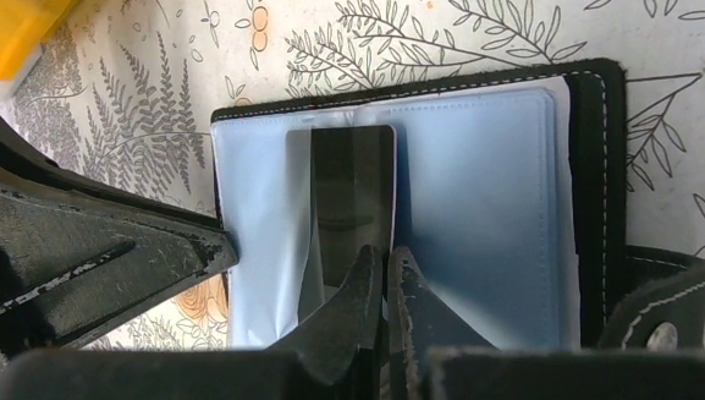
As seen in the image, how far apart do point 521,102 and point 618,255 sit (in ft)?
0.134

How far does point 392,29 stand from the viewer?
15.5 centimetres

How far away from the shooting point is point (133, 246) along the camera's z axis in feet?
0.634

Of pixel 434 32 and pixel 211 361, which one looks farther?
pixel 434 32

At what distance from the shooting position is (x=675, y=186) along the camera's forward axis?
0.106 metres

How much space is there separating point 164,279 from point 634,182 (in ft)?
0.521

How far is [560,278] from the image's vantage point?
119 millimetres

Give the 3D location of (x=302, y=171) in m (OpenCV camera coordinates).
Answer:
(-0.016, -0.009, 0.176)

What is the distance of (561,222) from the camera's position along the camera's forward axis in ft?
0.385

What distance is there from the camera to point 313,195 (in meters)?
0.172

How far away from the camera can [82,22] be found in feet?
1.049

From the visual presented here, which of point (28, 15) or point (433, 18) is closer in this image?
point (433, 18)

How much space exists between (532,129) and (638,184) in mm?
26

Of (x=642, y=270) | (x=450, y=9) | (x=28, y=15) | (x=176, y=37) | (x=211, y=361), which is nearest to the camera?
(x=211, y=361)

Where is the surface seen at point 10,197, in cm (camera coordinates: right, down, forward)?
(-11.0, -0.1, 17.7)

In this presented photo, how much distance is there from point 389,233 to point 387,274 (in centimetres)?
2.7

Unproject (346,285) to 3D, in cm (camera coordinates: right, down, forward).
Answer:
(-0.1, 1.8, 11.1)

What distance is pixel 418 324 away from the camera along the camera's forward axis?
8.8 cm

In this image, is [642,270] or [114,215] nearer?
[642,270]

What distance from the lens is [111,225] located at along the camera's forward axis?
19.1cm

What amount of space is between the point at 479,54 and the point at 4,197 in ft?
0.527

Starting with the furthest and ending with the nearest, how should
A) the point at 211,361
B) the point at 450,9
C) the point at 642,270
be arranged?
the point at 450,9 → the point at 642,270 → the point at 211,361
